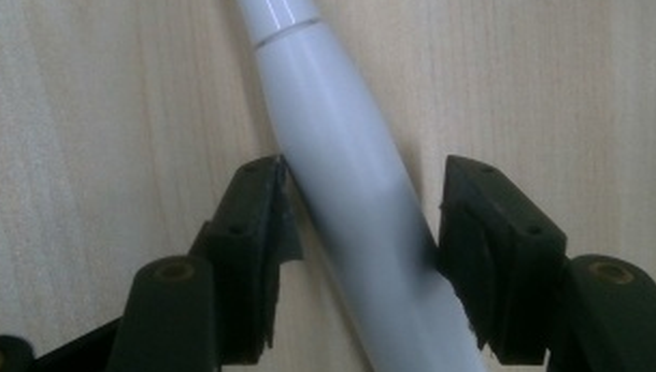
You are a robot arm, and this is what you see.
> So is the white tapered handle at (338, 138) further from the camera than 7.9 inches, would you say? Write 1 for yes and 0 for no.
0
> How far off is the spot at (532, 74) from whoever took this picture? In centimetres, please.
Its depth is about 12.6 centimetres.
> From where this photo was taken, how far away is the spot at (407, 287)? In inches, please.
Maybe 3.8 inches.
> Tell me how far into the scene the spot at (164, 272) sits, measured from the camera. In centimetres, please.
Roughly 6.7 centimetres.
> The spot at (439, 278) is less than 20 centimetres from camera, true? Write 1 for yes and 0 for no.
1
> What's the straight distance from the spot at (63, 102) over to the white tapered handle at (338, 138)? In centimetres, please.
The distance is about 7.0 centimetres.
